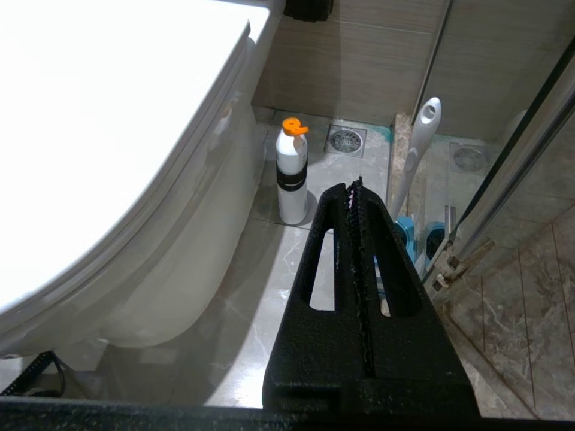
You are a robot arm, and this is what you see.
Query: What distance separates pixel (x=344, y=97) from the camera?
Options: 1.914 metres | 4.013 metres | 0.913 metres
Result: 0.913 metres
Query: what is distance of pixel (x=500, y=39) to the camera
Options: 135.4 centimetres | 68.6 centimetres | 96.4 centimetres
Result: 68.6 centimetres
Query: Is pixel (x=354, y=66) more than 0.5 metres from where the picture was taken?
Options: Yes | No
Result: Yes
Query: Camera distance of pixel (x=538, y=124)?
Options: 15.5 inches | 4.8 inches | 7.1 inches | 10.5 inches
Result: 10.5 inches
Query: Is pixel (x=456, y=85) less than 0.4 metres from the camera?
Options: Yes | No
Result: No
